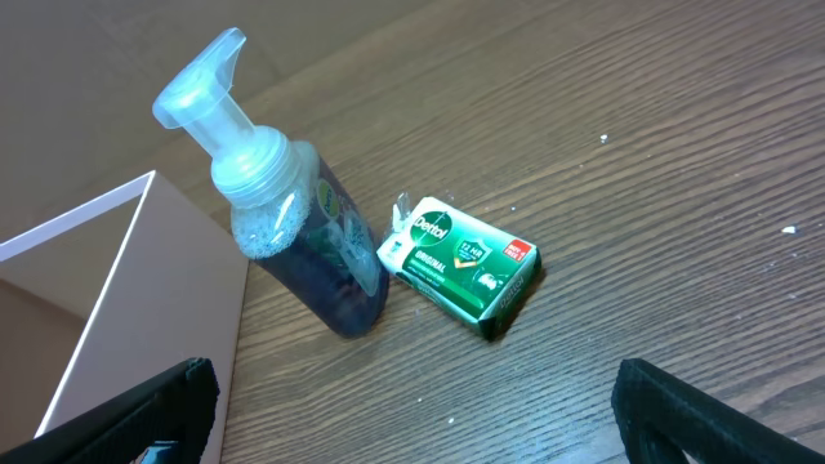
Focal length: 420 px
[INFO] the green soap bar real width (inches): 2.1
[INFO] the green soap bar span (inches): 3.4
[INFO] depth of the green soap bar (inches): 9.4
